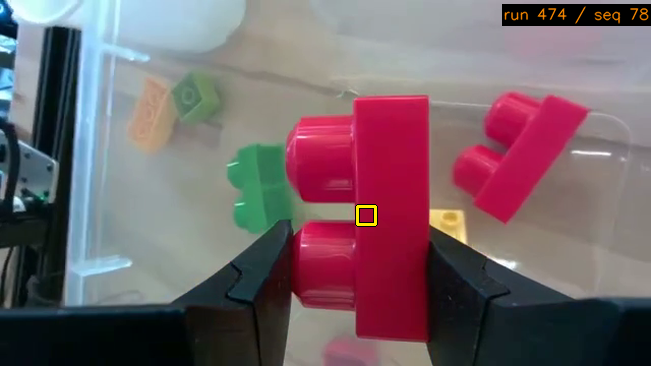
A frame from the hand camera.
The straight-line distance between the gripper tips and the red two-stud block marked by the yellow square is 2.6 cm.
